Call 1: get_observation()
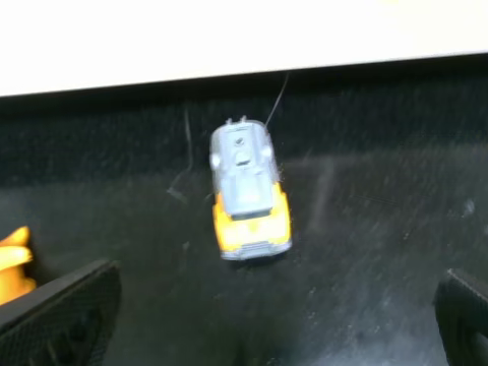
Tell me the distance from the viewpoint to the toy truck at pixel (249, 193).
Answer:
About 244 mm
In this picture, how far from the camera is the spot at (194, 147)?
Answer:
About 351 mm
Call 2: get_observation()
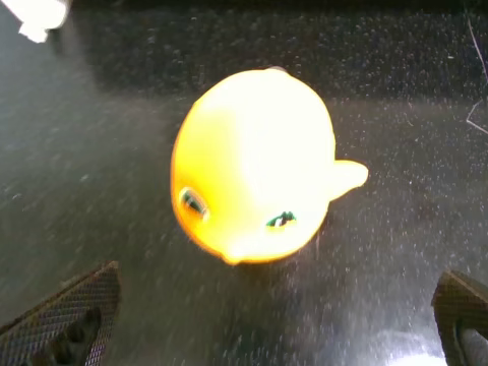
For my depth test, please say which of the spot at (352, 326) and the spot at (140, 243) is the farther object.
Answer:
The spot at (140, 243)
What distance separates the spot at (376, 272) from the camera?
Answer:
About 208 mm
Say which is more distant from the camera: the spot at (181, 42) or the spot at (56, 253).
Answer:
The spot at (181, 42)
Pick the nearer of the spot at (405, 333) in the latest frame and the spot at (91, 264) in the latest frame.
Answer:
The spot at (405, 333) in the latest frame
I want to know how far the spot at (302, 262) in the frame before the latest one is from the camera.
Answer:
About 283 mm
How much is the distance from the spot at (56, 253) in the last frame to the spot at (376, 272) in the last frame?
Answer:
About 224 mm
